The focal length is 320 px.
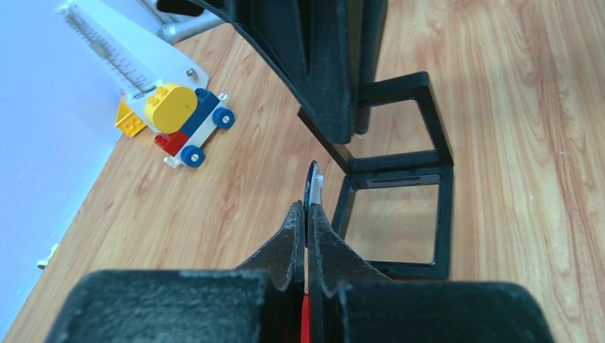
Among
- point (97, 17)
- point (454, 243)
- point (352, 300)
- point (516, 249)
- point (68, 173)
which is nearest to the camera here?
point (352, 300)

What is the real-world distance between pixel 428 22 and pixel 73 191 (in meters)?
0.599

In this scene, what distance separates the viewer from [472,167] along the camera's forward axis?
0.245 m

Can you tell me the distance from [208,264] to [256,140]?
6.00 inches

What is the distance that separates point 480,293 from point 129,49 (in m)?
0.505

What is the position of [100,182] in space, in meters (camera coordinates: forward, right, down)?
(0.549, -0.338, 0.019)

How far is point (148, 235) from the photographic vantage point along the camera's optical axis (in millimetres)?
408

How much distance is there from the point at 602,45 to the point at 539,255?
0.587 feet

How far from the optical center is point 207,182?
15.84 inches

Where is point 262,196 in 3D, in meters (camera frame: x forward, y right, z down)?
(0.343, -0.042, 0.026)

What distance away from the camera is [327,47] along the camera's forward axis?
0.478 ft

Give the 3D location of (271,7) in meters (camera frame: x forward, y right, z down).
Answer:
(0.152, -0.014, -0.077)

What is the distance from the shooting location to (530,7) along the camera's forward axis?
0.295 m

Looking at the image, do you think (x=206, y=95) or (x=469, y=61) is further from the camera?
(x=206, y=95)

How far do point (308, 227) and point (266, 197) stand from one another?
22.6 cm

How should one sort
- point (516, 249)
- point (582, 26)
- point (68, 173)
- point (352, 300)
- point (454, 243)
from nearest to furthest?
point (352, 300), point (516, 249), point (454, 243), point (582, 26), point (68, 173)

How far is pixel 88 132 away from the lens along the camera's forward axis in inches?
23.07

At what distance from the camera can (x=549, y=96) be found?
0.795 feet

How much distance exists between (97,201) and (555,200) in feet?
1.912

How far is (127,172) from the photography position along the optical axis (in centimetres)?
52.2

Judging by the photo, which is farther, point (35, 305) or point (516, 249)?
point (35, 305)

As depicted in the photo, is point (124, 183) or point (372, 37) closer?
point (372, 37)

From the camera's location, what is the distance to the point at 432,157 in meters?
0.185
